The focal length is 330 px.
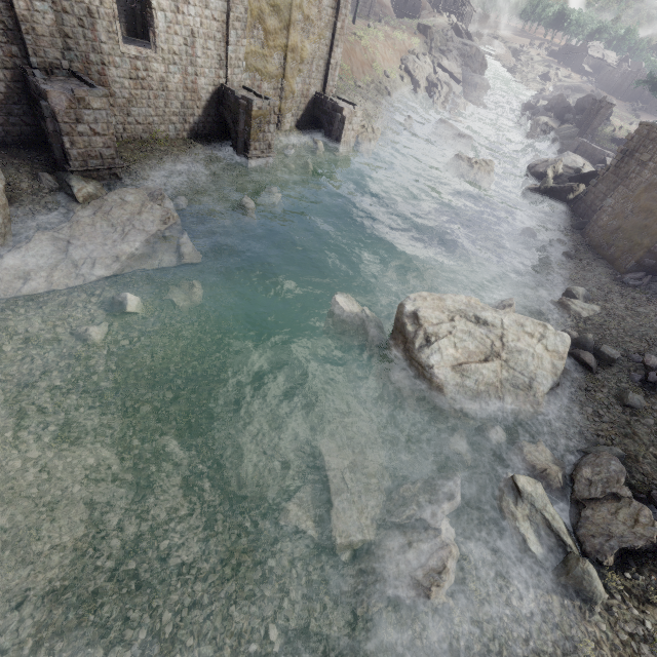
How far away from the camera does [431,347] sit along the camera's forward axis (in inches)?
454

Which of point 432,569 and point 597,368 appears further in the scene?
point 597,368

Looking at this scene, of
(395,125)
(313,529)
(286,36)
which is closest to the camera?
(313,529)

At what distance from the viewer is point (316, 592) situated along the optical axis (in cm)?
803

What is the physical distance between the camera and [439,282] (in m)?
19.1

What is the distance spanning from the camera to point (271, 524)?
29.5 ft

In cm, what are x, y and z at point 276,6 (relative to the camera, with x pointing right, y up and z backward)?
(-317, 1965, -2006)

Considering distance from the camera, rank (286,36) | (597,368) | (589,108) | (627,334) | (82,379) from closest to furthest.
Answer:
(82,379), (597,368), (627,334), (286,36), (589,108)

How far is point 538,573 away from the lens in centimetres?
841

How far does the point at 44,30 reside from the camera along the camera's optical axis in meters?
13.3

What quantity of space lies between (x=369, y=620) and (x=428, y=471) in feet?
14.3

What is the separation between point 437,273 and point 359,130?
17528 mm

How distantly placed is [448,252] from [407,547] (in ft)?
60.2

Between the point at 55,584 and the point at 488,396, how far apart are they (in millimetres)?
12989

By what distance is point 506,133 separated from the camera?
5197cm

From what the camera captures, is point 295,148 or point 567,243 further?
point 295,148

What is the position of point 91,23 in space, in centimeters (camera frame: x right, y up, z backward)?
(-1046, 1349, -1452)

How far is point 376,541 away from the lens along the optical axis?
346 inches

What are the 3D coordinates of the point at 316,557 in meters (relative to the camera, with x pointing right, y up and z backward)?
(-0.31, -6.01, -8.61)

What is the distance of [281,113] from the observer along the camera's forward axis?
80.8ft

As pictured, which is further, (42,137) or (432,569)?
(42,137)

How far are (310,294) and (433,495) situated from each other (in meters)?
9.98

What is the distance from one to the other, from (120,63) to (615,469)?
2608 centimetres
